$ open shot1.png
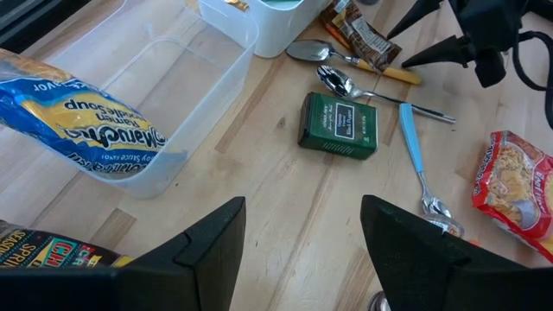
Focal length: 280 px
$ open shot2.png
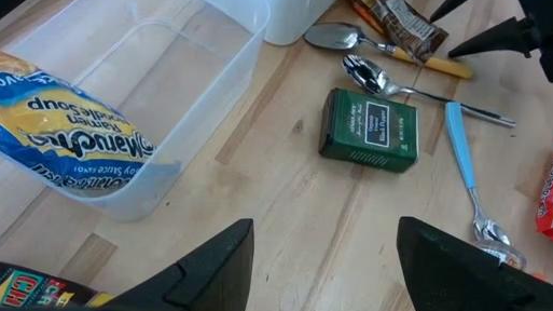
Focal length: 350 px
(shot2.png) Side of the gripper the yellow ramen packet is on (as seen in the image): left
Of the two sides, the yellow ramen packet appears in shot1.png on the left.
